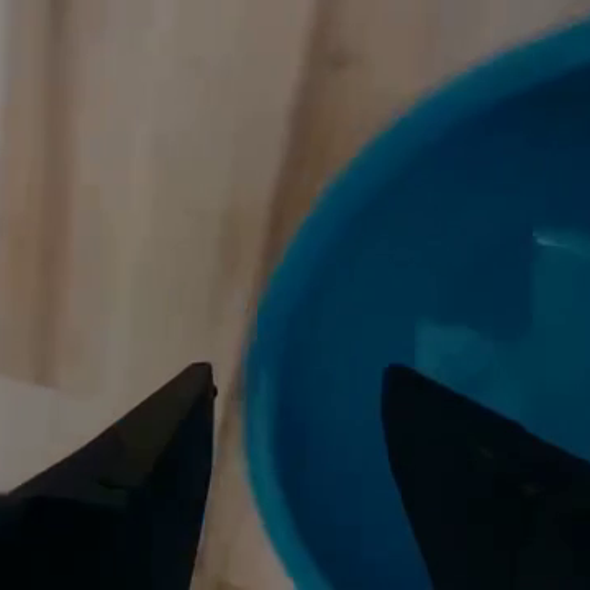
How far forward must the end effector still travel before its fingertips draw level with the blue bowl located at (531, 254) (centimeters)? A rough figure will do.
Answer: Close to 5 centimeters.
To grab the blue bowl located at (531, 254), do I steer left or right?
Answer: Should be right.
